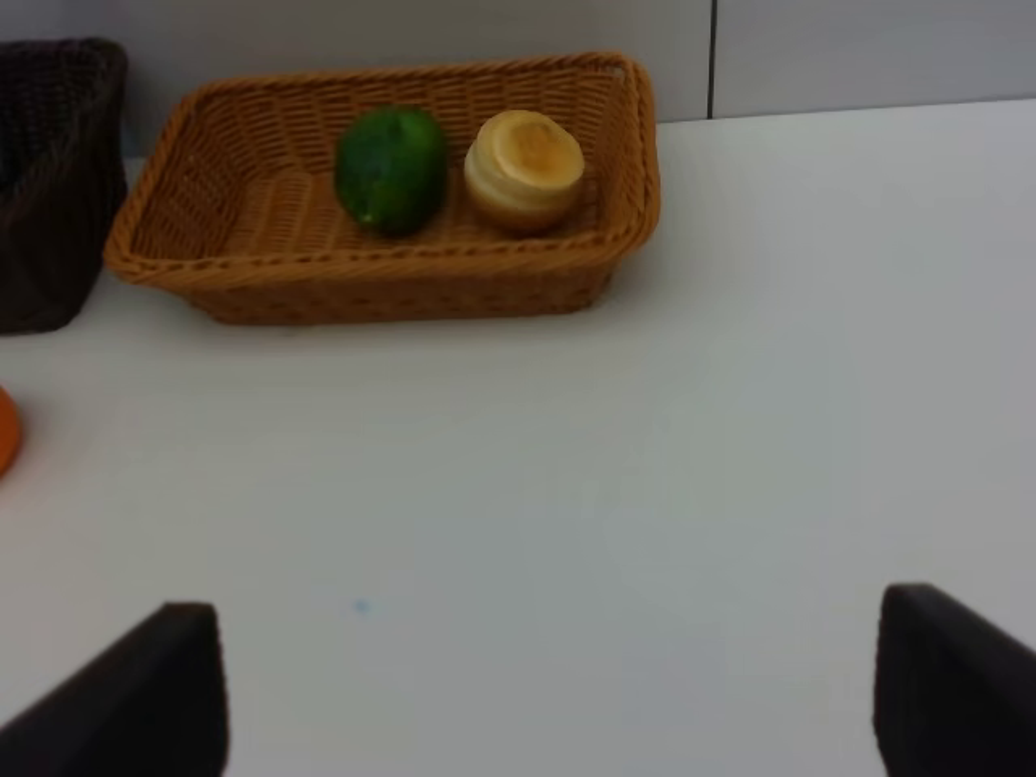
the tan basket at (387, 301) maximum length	29.2 cm
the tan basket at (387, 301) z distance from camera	53.5 cm
